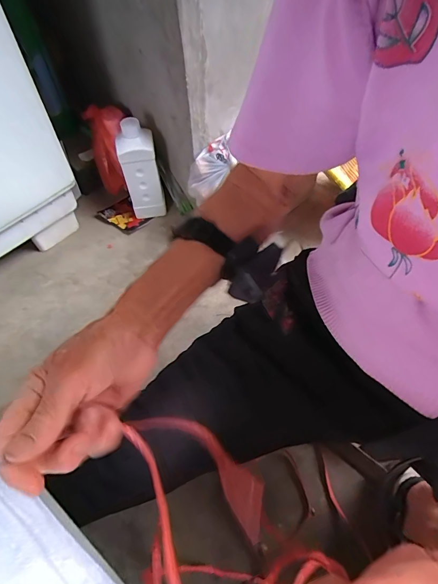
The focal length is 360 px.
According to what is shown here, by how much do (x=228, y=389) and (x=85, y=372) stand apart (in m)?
0.182

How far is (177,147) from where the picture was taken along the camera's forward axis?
72.6 centimetres

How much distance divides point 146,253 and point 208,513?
0.515 m

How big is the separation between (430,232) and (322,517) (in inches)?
18.34

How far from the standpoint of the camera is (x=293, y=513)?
0.515 meters

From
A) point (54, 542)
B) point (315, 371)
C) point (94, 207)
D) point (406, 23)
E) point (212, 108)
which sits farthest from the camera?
point (94, 207)

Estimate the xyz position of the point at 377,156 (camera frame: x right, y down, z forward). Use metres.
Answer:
(0.108, -0.092, 0.246)

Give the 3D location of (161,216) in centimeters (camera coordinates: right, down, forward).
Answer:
(-13.2, -17.2, 82.7)

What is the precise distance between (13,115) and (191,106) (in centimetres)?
29.2

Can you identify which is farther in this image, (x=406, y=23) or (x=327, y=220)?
(x=327, y=220)

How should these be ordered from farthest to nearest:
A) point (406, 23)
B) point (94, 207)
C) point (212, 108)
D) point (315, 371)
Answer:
point (94, 207), point (212, 108), point (315, 371), point (406, 23)

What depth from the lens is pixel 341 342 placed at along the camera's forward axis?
0.349 metres

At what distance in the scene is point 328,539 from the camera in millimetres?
483

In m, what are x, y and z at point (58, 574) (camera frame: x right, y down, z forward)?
(-0.123, 0.216, 0.271)

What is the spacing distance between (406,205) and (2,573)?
40.4cm

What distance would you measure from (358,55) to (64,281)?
0.690 meters

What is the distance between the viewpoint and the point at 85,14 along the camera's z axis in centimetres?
74.6

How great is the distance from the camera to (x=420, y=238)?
0.737ft

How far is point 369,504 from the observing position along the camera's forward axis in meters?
0.499

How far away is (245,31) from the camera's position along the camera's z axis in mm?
631

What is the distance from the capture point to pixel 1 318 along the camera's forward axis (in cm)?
71.6

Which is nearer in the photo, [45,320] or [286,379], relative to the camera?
[286,379]
